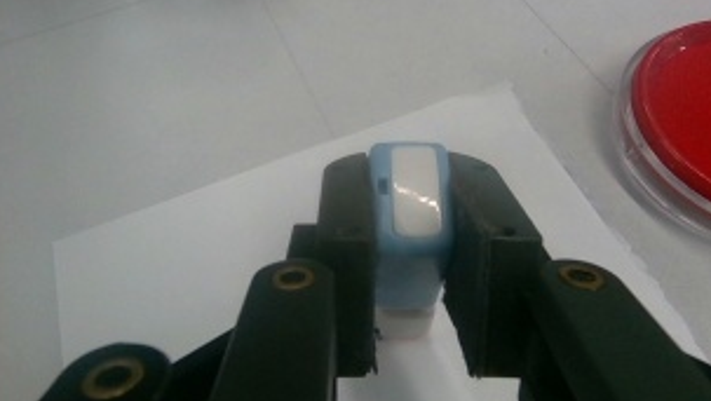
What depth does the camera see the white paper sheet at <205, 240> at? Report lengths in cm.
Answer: 14.9
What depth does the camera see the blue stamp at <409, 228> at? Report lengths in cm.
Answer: 8.8
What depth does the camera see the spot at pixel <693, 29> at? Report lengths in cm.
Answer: 15.9
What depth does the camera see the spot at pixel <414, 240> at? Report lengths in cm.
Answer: 8.7
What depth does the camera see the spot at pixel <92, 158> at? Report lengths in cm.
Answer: 16.6
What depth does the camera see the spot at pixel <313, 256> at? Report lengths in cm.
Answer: 7.8
